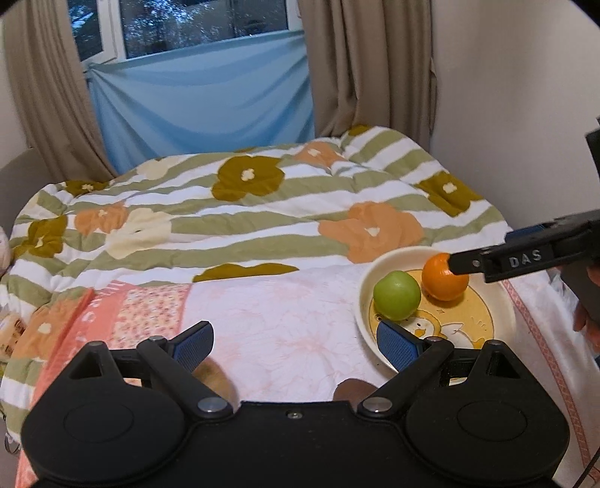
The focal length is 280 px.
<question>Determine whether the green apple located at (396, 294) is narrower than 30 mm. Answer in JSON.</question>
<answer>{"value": false}</answer>
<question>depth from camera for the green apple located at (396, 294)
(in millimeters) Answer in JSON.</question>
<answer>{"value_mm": 279}</answer>
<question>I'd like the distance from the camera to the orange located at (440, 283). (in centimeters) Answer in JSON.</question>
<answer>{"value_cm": 29.4}</answer>
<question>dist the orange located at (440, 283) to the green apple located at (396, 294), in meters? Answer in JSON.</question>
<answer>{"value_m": 0.065}</answer>
